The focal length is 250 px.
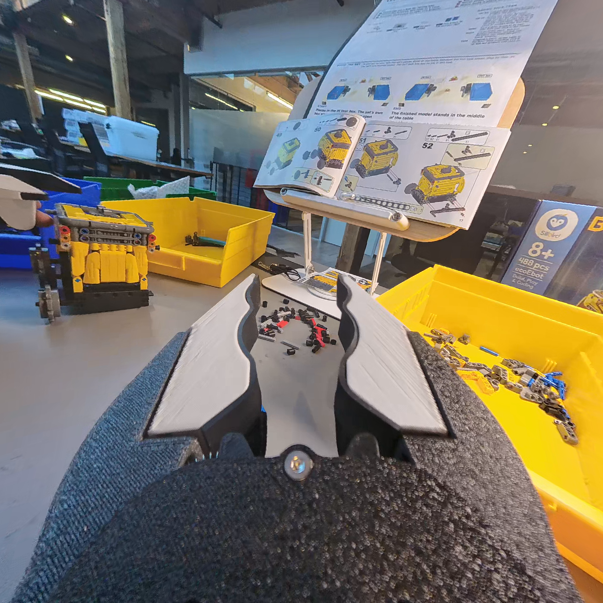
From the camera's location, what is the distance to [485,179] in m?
0.301

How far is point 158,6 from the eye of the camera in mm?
4219

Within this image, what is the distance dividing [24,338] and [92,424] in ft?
0.475

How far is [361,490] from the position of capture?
0.048m

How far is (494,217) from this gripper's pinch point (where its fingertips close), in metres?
1.763

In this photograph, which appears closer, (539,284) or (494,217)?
(539,284)

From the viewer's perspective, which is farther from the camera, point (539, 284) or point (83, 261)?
point (539, 284)

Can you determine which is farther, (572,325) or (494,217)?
(494,217)

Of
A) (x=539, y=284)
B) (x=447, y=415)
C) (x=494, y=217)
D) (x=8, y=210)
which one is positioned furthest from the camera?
(x=494, y=217)

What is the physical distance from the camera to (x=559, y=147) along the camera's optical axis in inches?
107.37

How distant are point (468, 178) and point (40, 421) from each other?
0.471 meters

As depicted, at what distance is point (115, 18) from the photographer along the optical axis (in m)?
3.935

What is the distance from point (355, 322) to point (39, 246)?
14.28 inches

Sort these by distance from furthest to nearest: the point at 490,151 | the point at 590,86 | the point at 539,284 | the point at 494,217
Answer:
the point at 590,86
the point at 494,217
the point at 539,284
the point at 490,151

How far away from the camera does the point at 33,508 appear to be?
0.137 metres

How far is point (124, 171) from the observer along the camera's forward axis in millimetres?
3121

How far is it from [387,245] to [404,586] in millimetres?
4166

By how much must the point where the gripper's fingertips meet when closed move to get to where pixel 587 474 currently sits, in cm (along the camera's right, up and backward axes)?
(23.9, -15.9, -5.9)

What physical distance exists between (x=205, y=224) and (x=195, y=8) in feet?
20.151

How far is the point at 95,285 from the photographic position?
0.976ft

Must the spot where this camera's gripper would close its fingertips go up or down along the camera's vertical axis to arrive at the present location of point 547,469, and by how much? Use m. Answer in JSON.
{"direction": "down", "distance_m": 0.157}

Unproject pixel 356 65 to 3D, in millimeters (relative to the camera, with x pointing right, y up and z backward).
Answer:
(90, 387, -415)

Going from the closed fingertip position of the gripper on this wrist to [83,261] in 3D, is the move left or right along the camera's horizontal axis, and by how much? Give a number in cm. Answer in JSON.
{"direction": "left", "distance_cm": 24.1}

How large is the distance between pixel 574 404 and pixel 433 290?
20.6 cm

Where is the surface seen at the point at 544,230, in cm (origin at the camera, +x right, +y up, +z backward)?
(36.5, 10.6, -38.0)

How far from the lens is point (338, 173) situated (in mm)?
383

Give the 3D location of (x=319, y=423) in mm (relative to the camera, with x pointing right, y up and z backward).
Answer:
(16, -106, -219)
